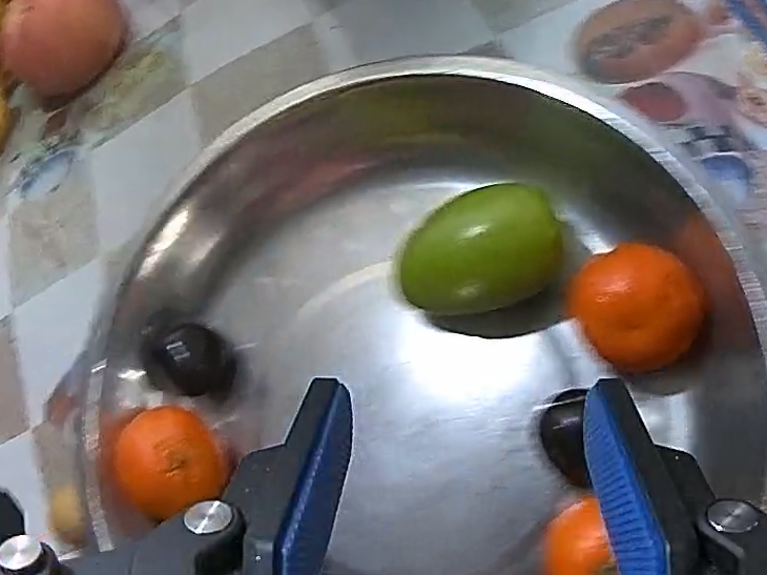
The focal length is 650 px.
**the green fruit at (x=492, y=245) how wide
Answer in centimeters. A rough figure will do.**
Around 4 cm.

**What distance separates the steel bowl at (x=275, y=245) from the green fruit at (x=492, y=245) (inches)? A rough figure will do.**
Around 4 in.

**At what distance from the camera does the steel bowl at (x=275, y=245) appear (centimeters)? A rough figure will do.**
Around 24 cm.

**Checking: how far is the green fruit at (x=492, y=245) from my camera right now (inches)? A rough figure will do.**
Around 7 in.

